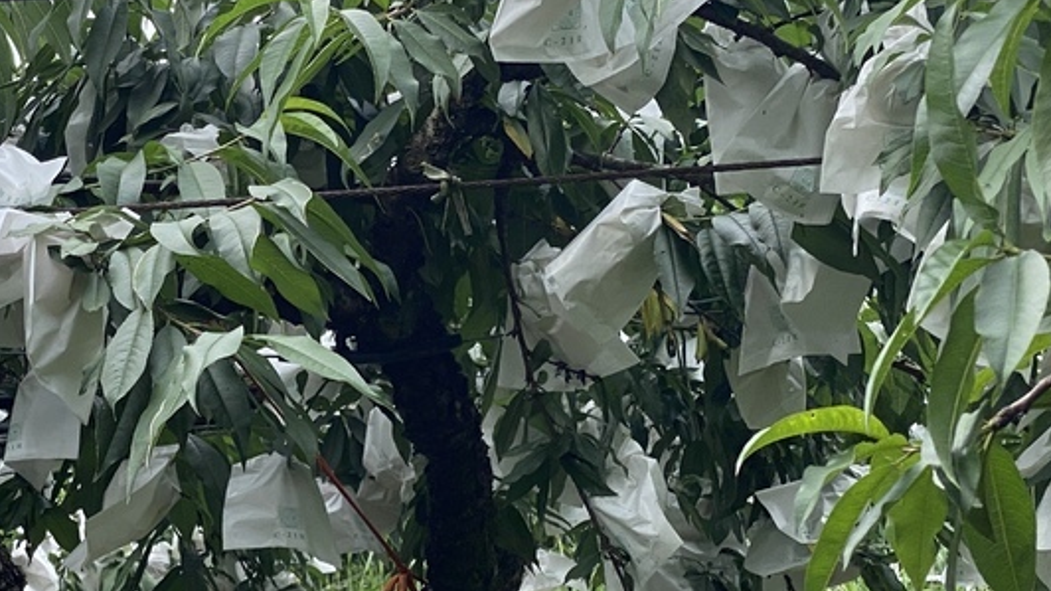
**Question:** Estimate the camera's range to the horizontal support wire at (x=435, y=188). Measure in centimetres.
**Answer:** 281.8cm

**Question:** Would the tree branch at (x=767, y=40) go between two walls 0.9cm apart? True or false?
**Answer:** false

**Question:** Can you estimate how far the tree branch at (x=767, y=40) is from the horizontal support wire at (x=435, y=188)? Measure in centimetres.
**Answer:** 39.7cm

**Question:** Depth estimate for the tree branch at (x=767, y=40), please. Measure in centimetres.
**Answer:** 282.2cm

